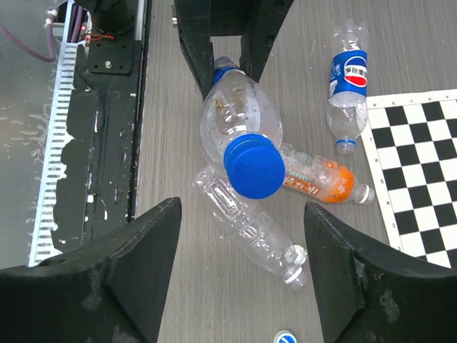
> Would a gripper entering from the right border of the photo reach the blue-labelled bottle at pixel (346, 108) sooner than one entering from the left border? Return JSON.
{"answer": "yes"}
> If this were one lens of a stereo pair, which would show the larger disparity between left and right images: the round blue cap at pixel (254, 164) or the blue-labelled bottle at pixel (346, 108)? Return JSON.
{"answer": "the round blue cap"}
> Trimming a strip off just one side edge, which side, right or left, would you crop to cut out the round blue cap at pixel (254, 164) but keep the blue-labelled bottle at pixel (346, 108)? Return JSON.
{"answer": "left"}
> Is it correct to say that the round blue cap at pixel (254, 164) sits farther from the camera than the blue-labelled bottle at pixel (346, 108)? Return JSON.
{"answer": "no"}
